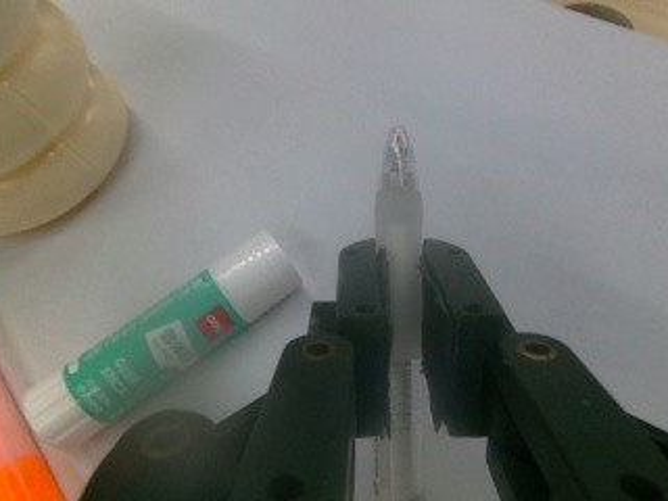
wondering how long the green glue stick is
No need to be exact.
roughly 0.10m
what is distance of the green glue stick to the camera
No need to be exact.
roughly 0.15m
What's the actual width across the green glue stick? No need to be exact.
roughly 0.02m
